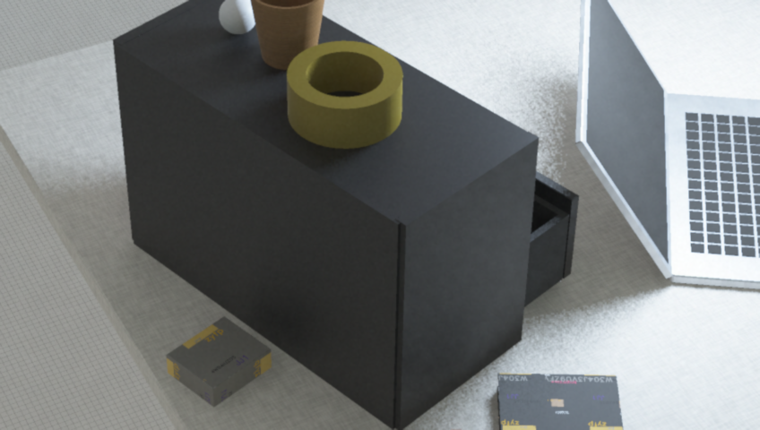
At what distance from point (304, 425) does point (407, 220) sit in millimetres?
292

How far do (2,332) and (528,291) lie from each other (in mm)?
1151

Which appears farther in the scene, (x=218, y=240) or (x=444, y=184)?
(x=218, y=240)

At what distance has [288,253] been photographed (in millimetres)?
1858

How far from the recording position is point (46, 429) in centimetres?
270.0

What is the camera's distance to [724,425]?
1.88 metres

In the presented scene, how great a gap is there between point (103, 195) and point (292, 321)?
35.8 centimetres

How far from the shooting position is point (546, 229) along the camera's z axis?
195.0 cm

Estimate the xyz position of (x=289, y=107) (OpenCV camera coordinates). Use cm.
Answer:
(-8.8, -10.5, 179.7)

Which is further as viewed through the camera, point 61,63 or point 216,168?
point 61,63

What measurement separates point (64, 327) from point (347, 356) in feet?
3.60

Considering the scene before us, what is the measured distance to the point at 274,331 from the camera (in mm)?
1950

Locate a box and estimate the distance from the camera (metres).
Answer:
(219, 361), 1.904 metres

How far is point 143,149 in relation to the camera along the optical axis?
6.458 ft

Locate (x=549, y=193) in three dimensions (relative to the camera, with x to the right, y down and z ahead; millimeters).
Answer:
(182, -23, 1976)

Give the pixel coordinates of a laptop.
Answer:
(669,158)

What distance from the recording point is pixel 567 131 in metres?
2.26

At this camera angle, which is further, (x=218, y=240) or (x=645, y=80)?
(x=645, y=80)

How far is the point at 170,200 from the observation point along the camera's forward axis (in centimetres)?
197.8
